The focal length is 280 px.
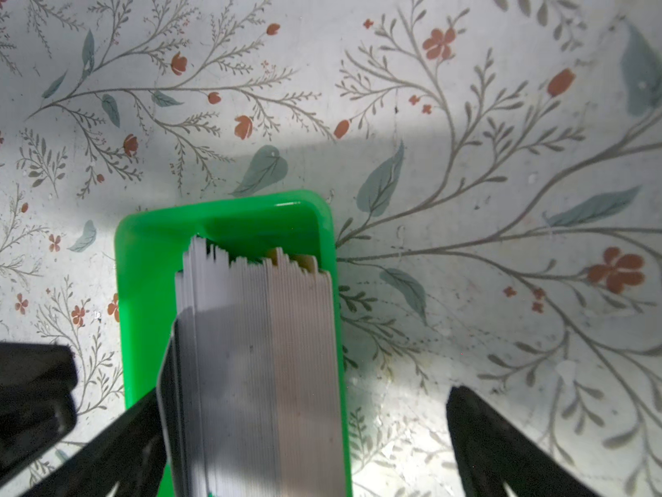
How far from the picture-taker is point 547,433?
115 millimetres

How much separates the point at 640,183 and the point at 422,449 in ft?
0.418

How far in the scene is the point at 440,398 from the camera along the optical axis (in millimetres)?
124

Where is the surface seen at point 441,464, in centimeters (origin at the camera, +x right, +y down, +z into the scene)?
(4.7, 8.7, 12.5)

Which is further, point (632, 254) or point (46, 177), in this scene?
point (46, 177)

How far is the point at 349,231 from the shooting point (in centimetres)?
13.1

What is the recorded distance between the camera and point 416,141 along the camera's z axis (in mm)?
123

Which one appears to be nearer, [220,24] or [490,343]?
[490,343]

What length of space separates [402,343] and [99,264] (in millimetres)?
186

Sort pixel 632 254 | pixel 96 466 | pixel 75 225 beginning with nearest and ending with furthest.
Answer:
pixel 96 466 → pixel 632 254 → pixel 75 225

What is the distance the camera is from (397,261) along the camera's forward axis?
12.6 cm

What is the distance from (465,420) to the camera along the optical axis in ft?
0.297

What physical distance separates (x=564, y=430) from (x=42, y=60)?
348mm

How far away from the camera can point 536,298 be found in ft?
0.377

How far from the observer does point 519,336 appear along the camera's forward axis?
11.7cm

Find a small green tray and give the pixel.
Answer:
(145, 266)

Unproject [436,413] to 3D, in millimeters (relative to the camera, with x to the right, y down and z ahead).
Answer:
(45, 66, 124)

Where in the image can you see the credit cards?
[257, 365]

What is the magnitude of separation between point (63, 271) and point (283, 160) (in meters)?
0.170
